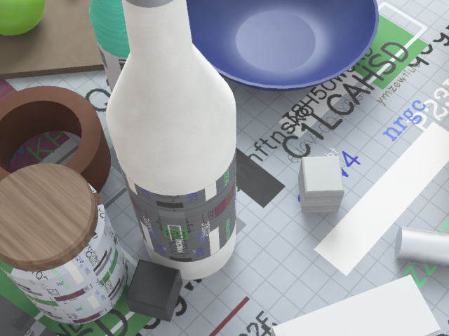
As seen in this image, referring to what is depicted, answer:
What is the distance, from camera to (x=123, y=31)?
1.474ft

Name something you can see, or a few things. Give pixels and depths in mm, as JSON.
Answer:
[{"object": "cube", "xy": [154, 290], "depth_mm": 464}, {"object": "block", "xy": [320, 184], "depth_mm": 501}]

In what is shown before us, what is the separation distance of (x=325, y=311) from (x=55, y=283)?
19.5 cm

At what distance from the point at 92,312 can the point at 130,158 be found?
17.1 cm

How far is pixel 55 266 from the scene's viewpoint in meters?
0.39

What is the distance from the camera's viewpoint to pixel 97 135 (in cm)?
51.7

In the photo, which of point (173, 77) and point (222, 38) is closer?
point (173, 77)

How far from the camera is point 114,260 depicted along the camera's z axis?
0.45 meters

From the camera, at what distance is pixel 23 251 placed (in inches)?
14.94

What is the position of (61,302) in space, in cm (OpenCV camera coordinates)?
(-11.4, 9.4, 43.1)

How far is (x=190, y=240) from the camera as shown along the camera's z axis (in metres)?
0.43

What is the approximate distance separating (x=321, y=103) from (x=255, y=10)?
0.13 meters

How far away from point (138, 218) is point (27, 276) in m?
0.09

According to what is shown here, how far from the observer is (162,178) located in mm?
355

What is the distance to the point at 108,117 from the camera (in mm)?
354

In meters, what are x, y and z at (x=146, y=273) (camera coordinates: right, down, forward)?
(-0.059, 0.081, 0.472)

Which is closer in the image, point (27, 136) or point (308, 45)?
point (27, 136)

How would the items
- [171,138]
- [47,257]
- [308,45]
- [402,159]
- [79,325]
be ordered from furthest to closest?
[308,45], [402,159], [79,325], [47,257], [171,138]
